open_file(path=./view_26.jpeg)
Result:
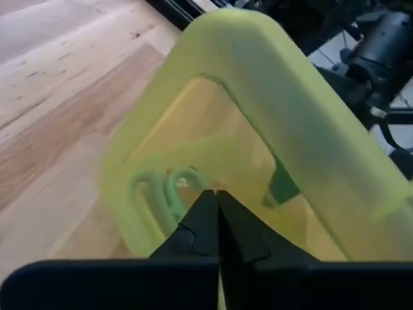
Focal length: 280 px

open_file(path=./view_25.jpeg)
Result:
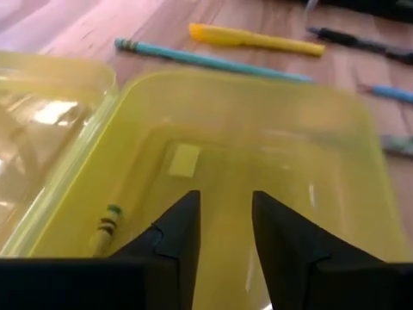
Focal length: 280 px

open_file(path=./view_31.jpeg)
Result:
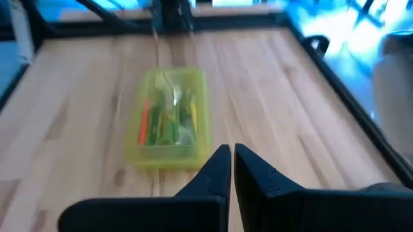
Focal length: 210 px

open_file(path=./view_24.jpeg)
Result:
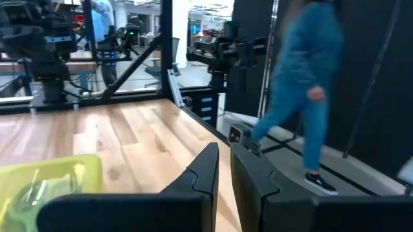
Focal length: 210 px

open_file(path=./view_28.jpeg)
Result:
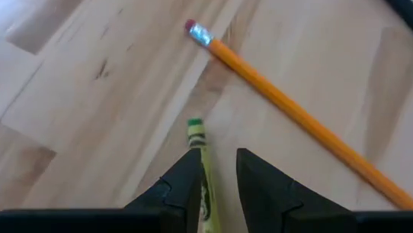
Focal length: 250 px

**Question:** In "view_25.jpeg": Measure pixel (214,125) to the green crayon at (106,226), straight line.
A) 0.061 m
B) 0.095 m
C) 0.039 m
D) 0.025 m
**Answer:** B)

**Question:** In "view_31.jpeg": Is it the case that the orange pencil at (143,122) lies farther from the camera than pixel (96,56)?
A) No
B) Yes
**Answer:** A)

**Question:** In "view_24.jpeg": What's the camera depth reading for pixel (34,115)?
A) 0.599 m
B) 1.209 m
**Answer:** A)

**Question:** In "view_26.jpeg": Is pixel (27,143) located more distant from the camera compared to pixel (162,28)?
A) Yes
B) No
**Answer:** B)

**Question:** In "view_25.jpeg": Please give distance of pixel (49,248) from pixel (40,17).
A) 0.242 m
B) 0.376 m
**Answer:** A)

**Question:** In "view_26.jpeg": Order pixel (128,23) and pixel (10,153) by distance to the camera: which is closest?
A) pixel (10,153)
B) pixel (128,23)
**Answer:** A)

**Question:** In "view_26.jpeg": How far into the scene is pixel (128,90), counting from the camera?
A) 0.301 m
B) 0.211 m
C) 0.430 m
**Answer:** A)

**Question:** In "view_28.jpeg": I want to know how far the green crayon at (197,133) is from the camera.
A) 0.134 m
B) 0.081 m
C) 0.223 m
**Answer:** A)

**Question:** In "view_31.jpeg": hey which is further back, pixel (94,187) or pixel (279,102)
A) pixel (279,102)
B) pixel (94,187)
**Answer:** A)

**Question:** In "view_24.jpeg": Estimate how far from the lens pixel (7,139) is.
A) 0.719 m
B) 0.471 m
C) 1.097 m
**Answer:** B)

